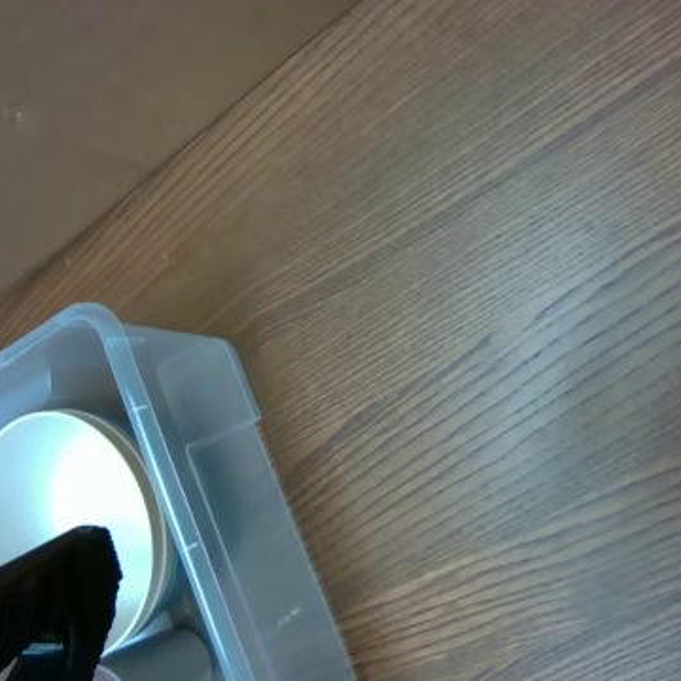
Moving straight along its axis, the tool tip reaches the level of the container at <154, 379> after 24.2 cm.
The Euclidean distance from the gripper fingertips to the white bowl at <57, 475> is 42.6 cm.
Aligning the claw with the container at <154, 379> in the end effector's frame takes 14.5 cm to the left and 9.9 cm down.
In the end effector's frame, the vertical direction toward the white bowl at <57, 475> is down.
